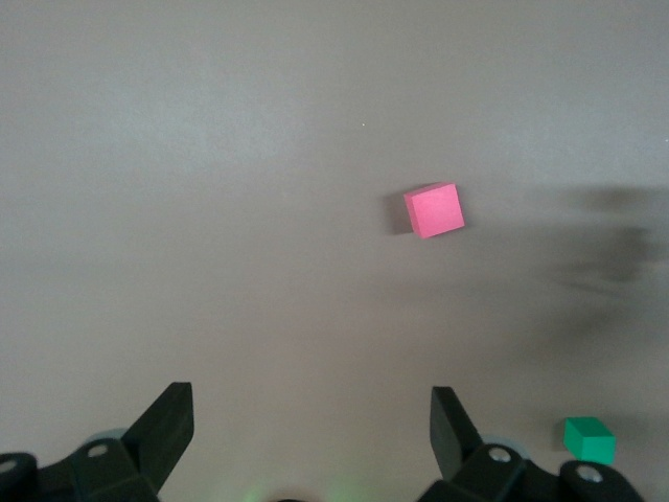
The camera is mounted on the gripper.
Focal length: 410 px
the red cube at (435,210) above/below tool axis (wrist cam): 0.09 m up
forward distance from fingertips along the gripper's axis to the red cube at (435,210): 0.38 m
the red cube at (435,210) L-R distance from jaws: 0.14 m to the right
